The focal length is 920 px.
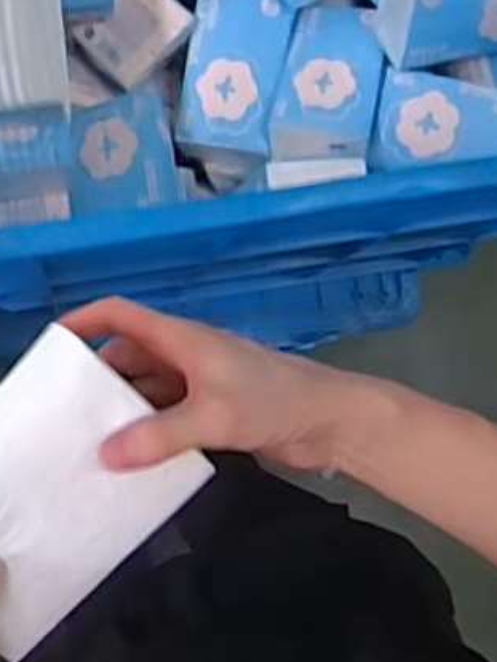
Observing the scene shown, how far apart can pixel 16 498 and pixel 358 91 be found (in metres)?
0.57

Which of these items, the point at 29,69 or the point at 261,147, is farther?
the point at 261,147

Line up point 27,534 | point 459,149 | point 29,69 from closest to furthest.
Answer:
point 27,534, point 29,69, point 459,149

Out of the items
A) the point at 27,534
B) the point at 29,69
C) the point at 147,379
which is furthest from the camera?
the point at 29,69

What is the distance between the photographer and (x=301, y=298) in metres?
1.12

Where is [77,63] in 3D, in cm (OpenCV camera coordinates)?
(-16.0, -24.6, 87.5)

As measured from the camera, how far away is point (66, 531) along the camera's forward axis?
1.372ft

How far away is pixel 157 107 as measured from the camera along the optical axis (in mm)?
832

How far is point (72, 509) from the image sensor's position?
0.41 metres

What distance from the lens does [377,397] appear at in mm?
430

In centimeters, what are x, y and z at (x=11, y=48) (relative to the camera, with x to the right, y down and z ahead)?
(-18.1, -21.3, 71.7)

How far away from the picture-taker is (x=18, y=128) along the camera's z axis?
765 mm

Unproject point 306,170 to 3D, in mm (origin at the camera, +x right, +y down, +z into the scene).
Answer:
(48, -134, 801)

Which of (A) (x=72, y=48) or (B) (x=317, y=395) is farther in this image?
(A) (x=72, y=48)

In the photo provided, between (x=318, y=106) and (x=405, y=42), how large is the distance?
0.09 metres

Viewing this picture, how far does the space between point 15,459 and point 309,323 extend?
0.75m

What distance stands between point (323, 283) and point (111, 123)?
0.38 m

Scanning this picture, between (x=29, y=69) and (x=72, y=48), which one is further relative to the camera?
(x=72, y=48)

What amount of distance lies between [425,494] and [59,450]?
0.18 meters

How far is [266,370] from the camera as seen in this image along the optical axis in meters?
0.43

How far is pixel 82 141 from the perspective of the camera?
0.83m

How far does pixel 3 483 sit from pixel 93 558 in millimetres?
59

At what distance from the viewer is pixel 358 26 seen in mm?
883
